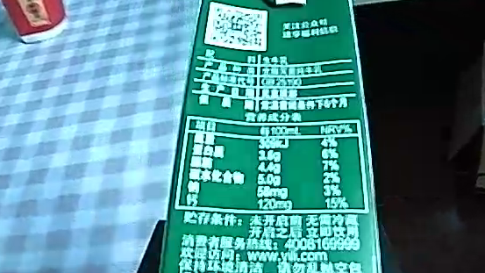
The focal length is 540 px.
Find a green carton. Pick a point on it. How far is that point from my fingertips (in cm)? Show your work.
Where the fingertips would meet: pixel (268, 248), depth ≈ 12.9 cm
Green carton: pixel (273, 241), depth ≈ 9.0 cm
Forward = object depth - fingertip depth = 9.0 - 12.9 = -3.9 cm
Right of the fingertips ≈ 0.0 cm
Down from the fingertips ≈ -1.2 cm
Total distance = sqrt(forward^2 + right^2 + down^2) = sqrt((-3.9)^2 + 0.0^2 + (-1.2)^2) = 4.1 cm
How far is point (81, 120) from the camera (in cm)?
38.2
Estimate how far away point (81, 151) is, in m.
0.35
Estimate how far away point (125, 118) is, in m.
0.38
